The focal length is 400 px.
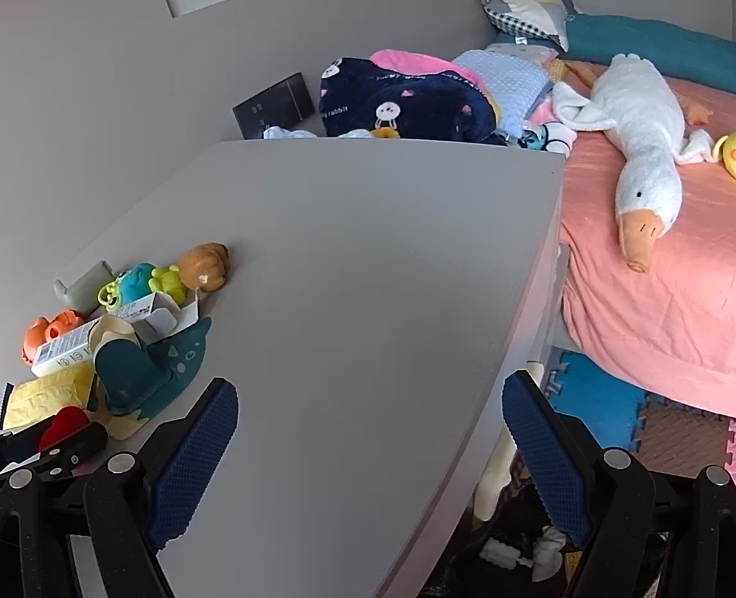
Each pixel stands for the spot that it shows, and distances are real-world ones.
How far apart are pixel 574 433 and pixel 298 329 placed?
0.18m

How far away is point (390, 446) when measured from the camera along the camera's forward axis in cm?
17.2

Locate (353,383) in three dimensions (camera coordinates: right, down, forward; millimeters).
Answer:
(-8, 44, 201)

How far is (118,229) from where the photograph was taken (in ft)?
1.39

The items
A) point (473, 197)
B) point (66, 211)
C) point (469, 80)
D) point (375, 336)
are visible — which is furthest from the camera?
point (469, 80)

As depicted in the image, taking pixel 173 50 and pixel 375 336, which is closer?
pixel 375 336

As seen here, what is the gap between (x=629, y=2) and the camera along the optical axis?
61.38 inches

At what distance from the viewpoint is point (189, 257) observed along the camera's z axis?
0.882ft

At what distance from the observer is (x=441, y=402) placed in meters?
0.18

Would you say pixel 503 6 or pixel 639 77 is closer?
pixel 639 77

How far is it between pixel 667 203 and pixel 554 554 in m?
0.70

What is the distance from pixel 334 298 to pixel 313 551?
152 mm

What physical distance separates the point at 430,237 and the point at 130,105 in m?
0.44

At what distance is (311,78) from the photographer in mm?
665

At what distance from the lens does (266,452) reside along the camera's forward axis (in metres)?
0.18

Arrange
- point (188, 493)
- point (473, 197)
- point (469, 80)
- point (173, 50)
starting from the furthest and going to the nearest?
point (469, 80) → point (173, 50) → point (473, 197) → point (188, 493)

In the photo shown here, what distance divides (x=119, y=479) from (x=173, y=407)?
0.16 metres

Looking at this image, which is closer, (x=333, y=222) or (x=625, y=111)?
(x=333, y=222)

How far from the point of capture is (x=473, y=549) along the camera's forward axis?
1.962 ft

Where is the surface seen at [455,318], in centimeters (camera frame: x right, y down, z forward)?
(4.9, 1.1, 21.5)

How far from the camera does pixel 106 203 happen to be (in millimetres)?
425

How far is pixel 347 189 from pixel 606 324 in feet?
2.14

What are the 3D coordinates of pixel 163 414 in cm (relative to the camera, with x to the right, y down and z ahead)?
(-12.5, 7.2, 21.0)
